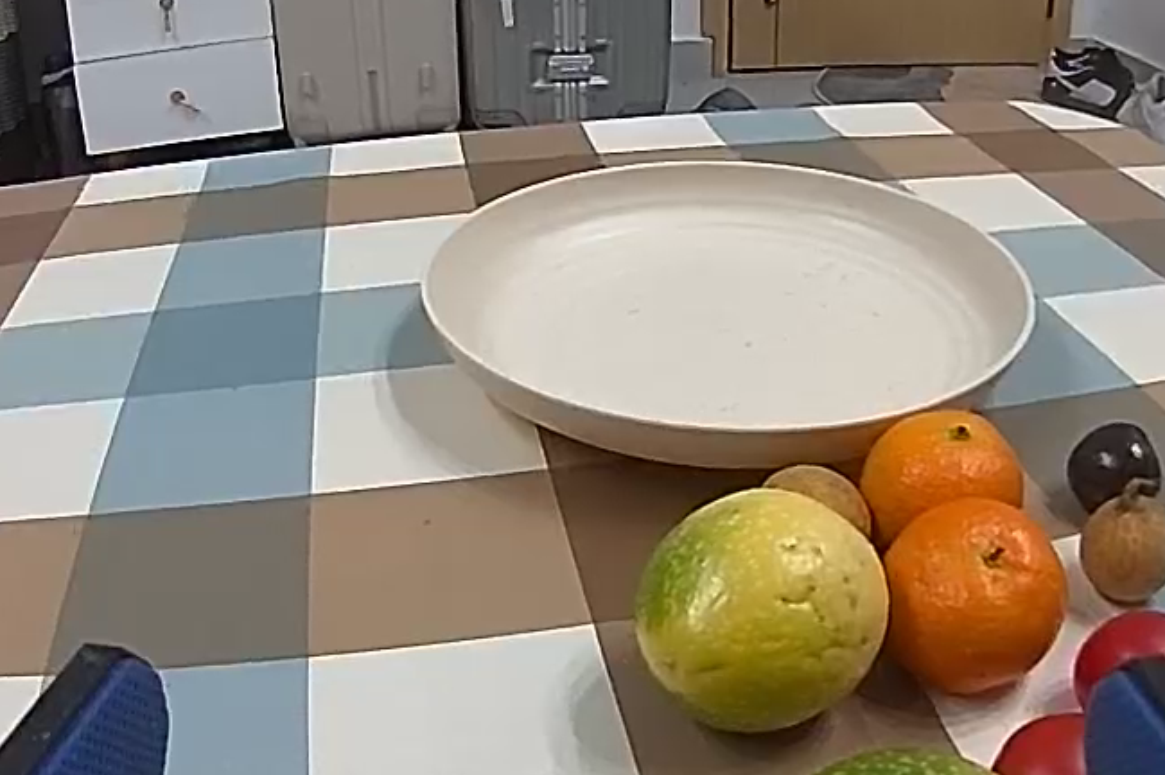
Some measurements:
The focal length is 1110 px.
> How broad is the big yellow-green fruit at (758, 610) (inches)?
2.1 in
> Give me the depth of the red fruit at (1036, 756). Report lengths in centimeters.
The red fruit at (1036, 756) sits about 20.6 cm away.
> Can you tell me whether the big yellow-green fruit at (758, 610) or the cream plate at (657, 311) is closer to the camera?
The big yellow-green fruit is closer.
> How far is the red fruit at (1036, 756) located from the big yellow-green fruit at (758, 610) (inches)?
Just about 2.7 in.
